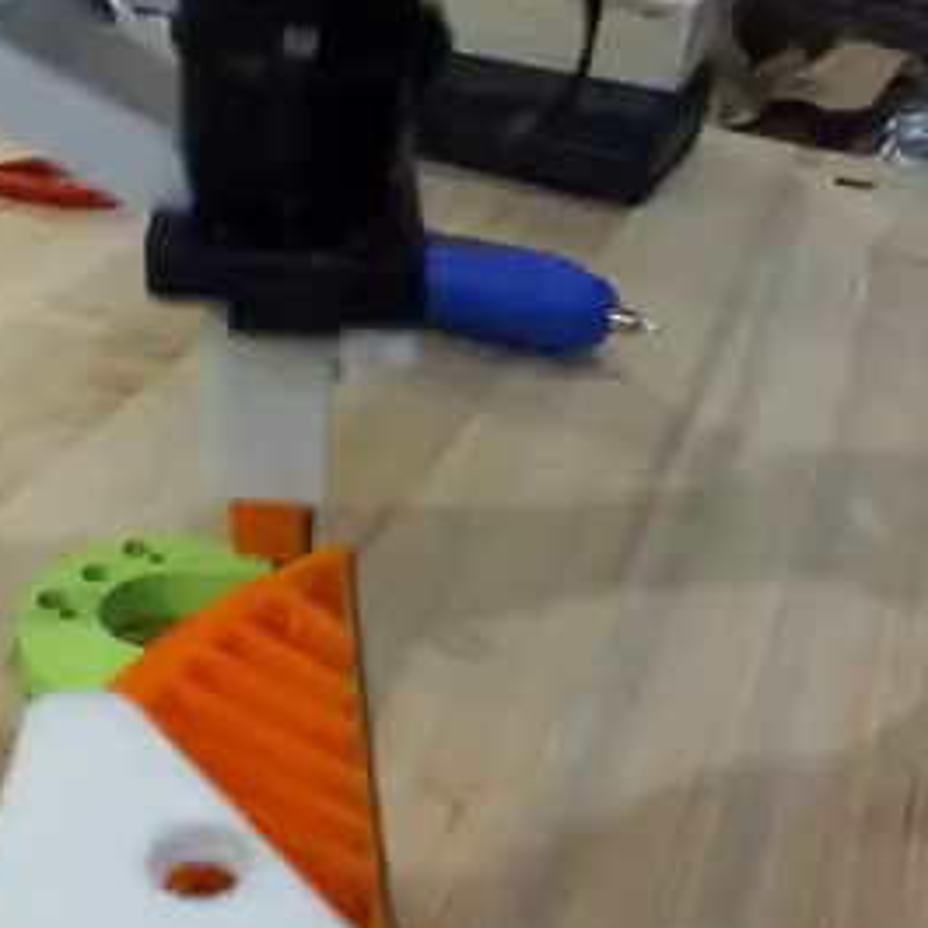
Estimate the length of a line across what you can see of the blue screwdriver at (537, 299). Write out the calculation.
True size ≈ 4.7 cm
Opposite edges: (527, 352), (547, 252)
Size in pixels = √((547 - 527)² + (352 - 252)²) = 102 px
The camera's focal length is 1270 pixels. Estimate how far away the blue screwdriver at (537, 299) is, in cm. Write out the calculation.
Depth = focal length · true size / size in pixels = 1270 · 4.7 / 102 = 58.5 cm
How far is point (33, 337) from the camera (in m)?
0.60
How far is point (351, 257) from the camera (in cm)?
29.2
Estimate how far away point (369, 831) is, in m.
0.15
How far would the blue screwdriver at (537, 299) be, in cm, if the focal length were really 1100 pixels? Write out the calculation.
Depth = focal length · true size / size in pixels = 1100 · 4.7 / 102 = 50.7 cm
